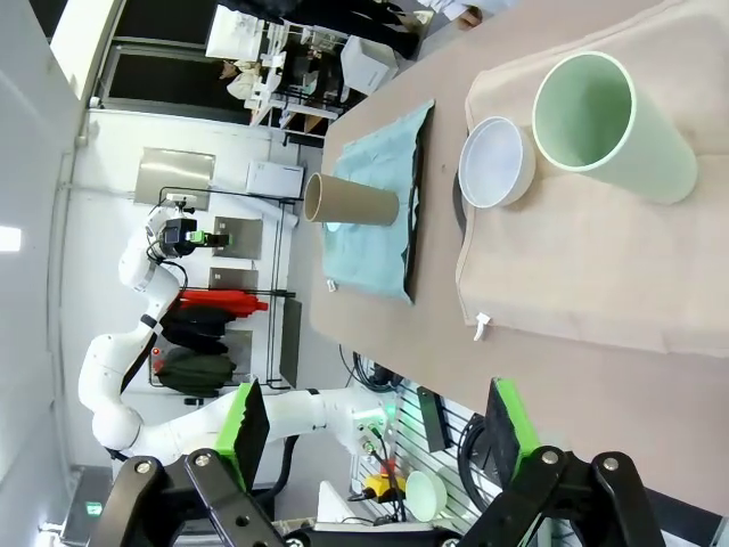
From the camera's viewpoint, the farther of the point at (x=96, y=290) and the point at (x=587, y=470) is the point at (x=96, y=290).
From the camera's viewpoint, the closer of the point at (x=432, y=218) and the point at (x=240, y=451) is the point at (x=240, y=451).
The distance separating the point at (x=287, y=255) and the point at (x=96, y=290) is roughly 214 centimeters.
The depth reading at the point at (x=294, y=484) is 411 centimeters.
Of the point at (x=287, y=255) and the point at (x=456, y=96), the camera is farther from the point at (x=287, y=255).
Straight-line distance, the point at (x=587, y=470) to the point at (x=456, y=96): 64 centimeters.
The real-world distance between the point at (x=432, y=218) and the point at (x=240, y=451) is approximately 60 centimeters.
